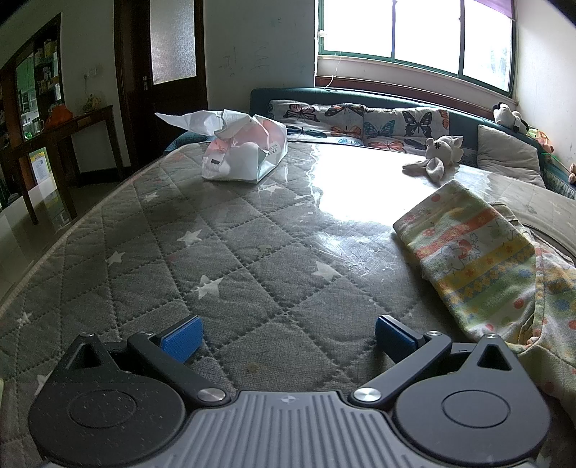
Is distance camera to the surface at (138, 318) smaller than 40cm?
yes
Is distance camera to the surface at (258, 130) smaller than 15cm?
no
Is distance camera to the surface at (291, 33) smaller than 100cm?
no
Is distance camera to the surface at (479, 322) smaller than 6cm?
no
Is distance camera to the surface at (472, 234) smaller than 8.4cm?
no
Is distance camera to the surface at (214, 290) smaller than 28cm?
yes
